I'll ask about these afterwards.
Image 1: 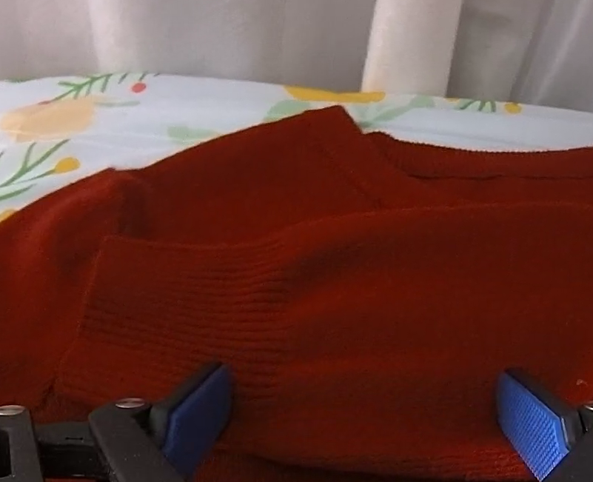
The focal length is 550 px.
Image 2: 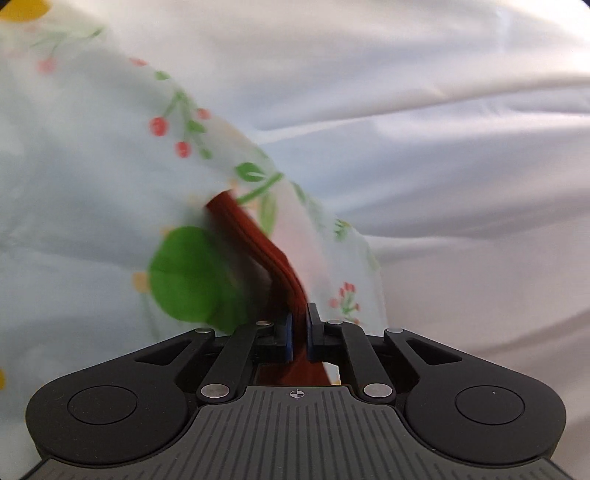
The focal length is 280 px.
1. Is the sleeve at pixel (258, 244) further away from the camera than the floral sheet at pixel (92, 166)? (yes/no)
yes
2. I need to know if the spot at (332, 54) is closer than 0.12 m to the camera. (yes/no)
no
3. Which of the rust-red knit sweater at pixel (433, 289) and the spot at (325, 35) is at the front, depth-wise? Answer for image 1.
the rust-red knit sweater at pixel (433, 289)
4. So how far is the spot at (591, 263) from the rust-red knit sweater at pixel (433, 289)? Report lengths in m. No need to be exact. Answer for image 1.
0.06 m
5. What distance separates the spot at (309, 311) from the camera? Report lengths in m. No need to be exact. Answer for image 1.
0.17 m
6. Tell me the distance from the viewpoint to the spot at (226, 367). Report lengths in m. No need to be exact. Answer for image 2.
0.07 m
